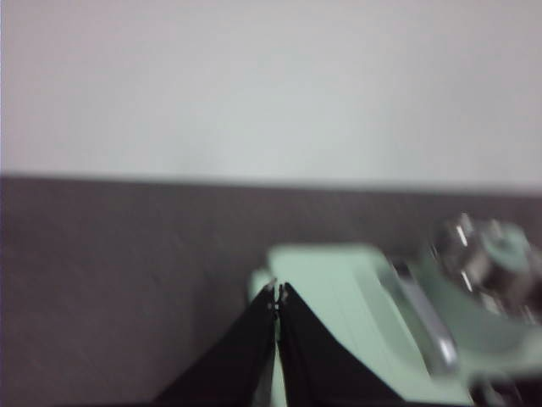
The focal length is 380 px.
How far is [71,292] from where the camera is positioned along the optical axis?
0.504 metres

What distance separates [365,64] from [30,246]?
0.626 m

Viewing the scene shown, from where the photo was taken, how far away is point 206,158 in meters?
0.764

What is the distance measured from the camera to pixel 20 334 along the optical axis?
444mm

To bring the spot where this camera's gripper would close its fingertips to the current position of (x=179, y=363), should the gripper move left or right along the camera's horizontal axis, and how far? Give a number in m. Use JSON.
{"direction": "left", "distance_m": 0.113}

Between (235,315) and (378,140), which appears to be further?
(378,140)

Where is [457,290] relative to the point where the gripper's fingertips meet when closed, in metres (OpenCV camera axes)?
(0.195, 0.067, 0.285)

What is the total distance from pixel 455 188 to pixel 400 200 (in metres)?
0.172

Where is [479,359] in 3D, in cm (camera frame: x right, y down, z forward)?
(22.9, 17.6, 43.8)

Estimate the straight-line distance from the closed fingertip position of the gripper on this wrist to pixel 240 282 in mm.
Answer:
439

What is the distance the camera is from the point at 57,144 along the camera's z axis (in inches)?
27.19

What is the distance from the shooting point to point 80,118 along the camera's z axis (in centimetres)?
67.0

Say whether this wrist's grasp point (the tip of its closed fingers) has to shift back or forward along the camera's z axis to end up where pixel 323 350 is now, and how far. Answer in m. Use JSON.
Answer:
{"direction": "back", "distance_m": 0.052}

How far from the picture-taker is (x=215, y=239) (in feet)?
2.062

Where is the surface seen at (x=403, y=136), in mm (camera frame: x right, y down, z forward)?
(269, -145, 823)

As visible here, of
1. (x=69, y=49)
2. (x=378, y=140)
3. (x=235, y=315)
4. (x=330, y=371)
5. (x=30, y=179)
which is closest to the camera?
(x=330, y=371)

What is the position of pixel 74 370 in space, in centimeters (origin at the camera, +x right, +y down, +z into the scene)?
(-22.0, 18.2, 42.0)

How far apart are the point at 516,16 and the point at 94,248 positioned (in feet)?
2.729

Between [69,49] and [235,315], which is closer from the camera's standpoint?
[235,315]

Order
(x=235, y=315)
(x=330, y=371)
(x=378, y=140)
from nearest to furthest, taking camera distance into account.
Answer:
(x=330, y=371), (x=235, y=315), (x=378, y=140)

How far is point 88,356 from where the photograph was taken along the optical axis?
43.6cm

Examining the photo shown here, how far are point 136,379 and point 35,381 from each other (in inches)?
4.02

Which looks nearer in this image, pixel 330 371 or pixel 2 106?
pixel 330 371

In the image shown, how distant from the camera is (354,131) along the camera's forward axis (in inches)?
31.18

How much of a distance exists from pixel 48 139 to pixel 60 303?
0.334 m

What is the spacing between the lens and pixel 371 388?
6.9 cm

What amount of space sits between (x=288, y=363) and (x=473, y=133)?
2.915ft
